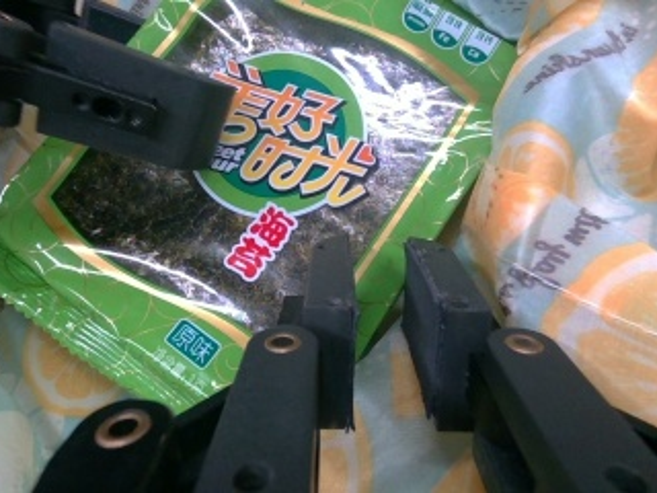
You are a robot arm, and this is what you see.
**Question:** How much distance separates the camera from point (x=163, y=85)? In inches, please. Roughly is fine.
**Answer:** Somewhere near 4 in.

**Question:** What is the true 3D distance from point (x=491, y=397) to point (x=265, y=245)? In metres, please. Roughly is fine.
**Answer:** 0.08 m or so.

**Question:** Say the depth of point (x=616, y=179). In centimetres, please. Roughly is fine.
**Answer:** Its depth is about 9 cm.

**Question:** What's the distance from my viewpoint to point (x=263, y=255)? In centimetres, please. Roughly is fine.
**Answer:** Its depth is about 12 cm.

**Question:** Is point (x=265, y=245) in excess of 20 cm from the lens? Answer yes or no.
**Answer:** No

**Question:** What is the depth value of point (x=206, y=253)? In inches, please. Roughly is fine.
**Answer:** 5 in.

